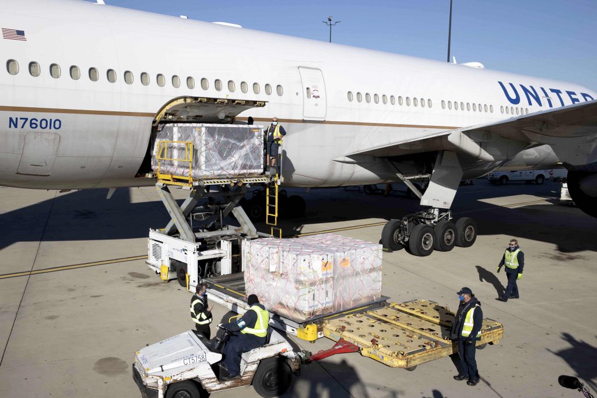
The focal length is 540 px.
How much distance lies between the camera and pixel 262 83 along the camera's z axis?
13727mm

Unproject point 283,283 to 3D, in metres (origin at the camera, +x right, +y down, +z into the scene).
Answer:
(-0.27, 1.50, 9.49)

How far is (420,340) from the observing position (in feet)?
28.5

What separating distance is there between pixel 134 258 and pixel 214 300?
4.23 meters

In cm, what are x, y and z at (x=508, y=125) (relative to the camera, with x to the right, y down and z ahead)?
(532, -186, 1360)

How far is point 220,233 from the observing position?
42.4ft

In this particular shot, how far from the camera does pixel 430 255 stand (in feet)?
50.2

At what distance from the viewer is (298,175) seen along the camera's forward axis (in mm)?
14977

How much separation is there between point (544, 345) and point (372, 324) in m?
2.94

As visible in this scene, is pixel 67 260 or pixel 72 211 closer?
pixel 67 260

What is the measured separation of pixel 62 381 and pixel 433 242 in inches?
427

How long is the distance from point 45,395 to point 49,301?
4.05 metres

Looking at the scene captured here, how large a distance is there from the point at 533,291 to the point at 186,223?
26.4 ft

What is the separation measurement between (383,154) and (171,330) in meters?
8.97

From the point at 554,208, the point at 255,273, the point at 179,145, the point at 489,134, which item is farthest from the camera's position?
the point at 554,208

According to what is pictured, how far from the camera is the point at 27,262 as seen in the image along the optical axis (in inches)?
540

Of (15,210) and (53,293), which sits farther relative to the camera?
(15,210)

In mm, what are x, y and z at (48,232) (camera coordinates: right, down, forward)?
(-8153, 1082, 17453)

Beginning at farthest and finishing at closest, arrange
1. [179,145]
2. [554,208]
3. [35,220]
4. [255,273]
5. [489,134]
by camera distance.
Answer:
1. [554,208]
2. [35,220]
3. [489,134]
4. [179,145]
5. [255,273]

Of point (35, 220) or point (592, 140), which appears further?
point (35, 220)

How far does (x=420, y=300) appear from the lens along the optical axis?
1077cm

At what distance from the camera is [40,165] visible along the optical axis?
11.3 meters

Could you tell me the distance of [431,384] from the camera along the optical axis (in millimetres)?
7750
